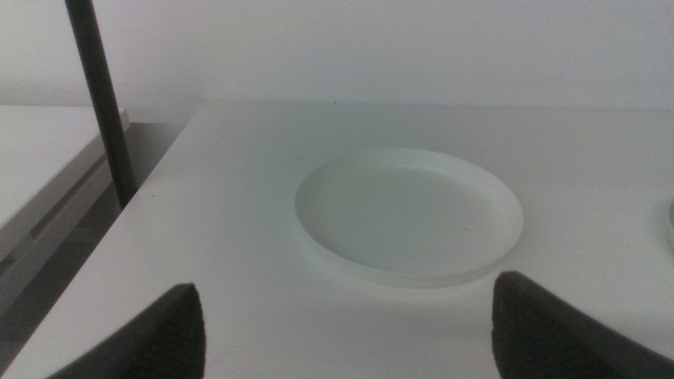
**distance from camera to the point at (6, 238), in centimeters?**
It's roughly 39.9 cm from the lens.

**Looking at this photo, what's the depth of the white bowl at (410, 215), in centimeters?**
Looks like 40.5 cm.

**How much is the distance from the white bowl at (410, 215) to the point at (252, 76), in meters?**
Straight line: 0.319 m.

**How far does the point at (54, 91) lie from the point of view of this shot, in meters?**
Approximately 0.638 m.

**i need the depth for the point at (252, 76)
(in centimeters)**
Approximately 61.3 cm.

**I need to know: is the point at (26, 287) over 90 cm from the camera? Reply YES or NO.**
NO

